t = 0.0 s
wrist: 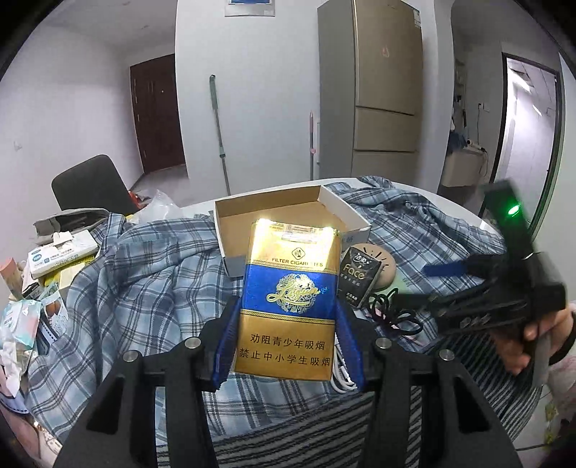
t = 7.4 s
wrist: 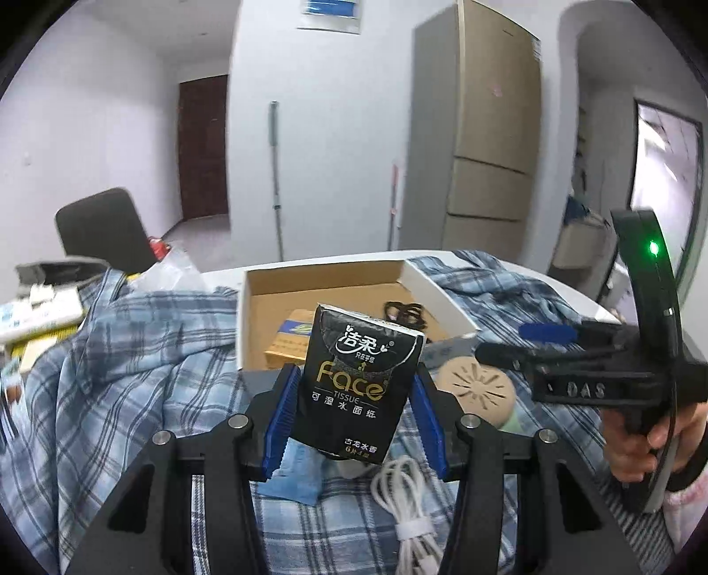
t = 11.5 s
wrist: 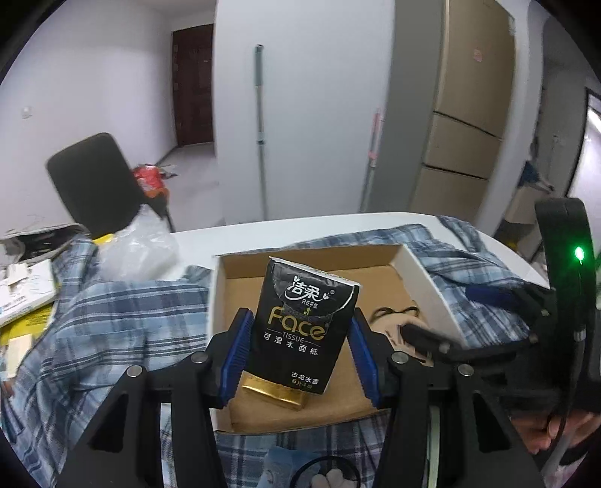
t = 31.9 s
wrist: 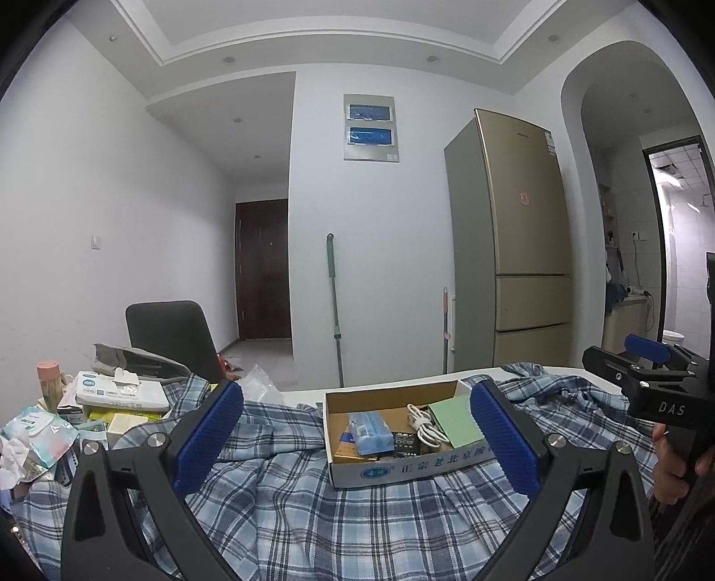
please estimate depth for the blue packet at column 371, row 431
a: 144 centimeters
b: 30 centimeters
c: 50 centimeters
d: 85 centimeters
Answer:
b: 30 centimeters
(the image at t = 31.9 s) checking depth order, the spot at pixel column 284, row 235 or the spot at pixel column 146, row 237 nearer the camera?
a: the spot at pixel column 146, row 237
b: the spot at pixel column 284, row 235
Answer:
a: the spot at pixel column 146, row 237
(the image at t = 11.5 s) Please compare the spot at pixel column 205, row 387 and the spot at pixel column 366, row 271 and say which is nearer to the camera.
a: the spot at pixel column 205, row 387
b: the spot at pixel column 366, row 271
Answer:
a: the spot at pixel column 205, row 387
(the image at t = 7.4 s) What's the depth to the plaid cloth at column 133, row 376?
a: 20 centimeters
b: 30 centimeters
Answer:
a: 20 centimeters
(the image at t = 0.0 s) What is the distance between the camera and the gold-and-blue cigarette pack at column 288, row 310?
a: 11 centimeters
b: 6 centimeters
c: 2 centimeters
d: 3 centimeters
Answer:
a: 11 centimeters
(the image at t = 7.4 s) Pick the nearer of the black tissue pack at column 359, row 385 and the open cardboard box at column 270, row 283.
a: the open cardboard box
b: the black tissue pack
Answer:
b: the black tissue pack
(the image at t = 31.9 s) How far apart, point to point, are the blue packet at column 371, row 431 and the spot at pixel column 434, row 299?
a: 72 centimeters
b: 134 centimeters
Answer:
b: 134 centimeters
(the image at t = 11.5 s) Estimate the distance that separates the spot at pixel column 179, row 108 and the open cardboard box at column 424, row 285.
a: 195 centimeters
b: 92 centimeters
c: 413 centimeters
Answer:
c: 413 centimeters
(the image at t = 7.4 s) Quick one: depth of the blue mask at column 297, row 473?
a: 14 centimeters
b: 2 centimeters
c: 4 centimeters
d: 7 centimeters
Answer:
a: 14 centimeters
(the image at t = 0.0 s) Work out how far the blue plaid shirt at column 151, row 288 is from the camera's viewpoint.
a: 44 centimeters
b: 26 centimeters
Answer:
b: 26 centimeters
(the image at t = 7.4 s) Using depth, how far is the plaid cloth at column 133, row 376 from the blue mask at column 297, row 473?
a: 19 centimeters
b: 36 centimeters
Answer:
a: 19 centimeters
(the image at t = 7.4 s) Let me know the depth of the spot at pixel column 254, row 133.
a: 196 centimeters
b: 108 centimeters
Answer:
b: 108 centimeters
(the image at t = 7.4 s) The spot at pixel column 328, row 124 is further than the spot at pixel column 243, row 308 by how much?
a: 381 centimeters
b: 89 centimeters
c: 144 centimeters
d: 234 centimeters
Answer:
b: 89 centimeters
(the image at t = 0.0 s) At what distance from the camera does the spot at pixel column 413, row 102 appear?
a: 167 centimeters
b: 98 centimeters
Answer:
b: 98 centimeters
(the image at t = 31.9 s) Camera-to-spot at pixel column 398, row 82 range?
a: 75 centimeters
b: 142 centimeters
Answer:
b: 142 centimeters
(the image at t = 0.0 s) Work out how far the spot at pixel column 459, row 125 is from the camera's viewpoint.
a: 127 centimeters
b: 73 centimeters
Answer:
a: 127 centimeters
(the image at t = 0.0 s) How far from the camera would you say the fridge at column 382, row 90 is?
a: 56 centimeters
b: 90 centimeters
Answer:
b: 90 centimeters
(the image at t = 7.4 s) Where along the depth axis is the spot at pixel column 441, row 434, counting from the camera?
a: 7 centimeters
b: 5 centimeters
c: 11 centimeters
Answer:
a: 7 centimeters
